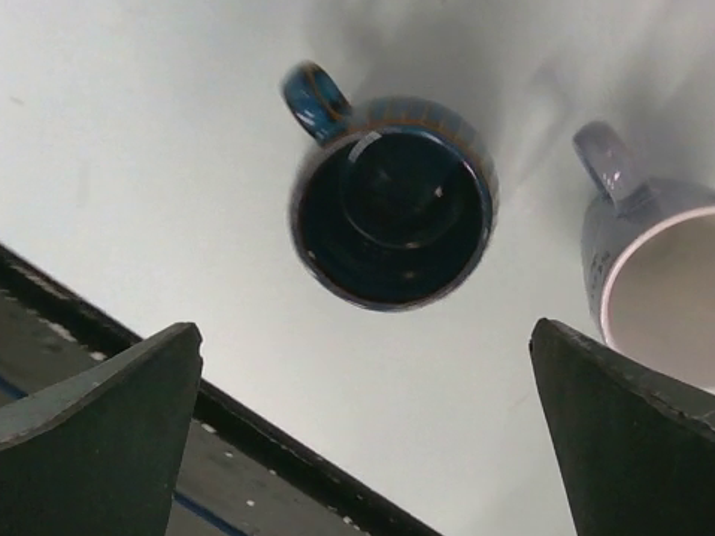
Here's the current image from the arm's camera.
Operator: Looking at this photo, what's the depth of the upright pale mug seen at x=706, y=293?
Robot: 23.2 cm.
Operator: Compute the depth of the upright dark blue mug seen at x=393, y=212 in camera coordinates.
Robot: 27.8 cm.
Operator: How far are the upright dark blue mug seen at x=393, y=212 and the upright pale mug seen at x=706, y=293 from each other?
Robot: 13.7 cm.
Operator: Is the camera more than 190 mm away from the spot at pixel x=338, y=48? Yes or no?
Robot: Yes.
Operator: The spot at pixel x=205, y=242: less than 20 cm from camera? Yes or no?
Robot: No.
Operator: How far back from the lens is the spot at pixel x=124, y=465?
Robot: 10.7 cm.
